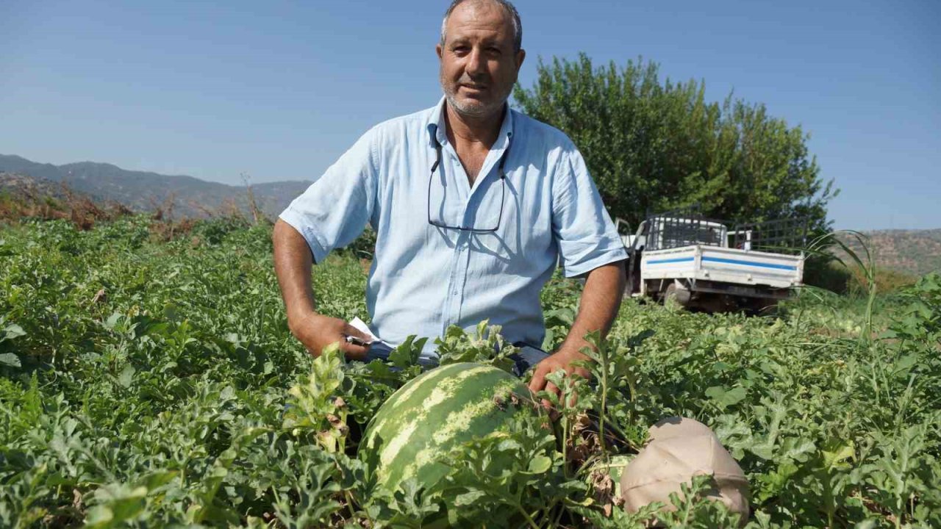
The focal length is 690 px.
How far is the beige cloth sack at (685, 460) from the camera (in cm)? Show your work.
Edges: (620, 484), (749, 484)
True size ≈ 30.6 cm
Size in the image = 749 - 620 = 129 px
Distance = focal length * true size / size in the image = 690 * 30.6 / 129 = 163.7 cm
